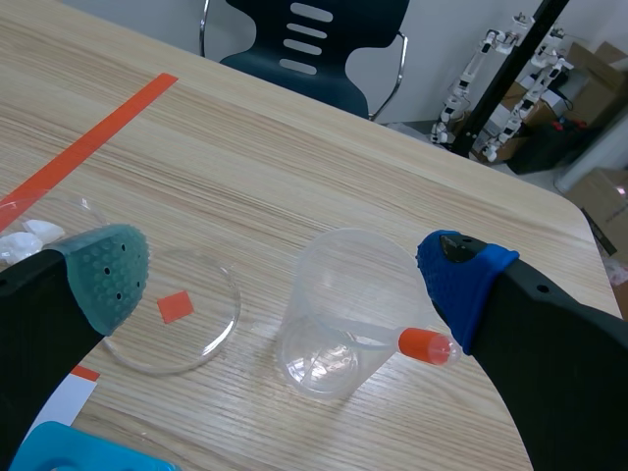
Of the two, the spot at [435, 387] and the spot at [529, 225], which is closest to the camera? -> the spot at [435, 387]
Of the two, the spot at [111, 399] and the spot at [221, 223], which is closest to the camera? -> the spot at [111, 399]
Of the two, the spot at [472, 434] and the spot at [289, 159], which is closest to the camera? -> the spot at [472, 434]
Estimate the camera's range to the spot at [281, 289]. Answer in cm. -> 30.1 cm
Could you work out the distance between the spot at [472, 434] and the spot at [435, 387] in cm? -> 3.9 cm
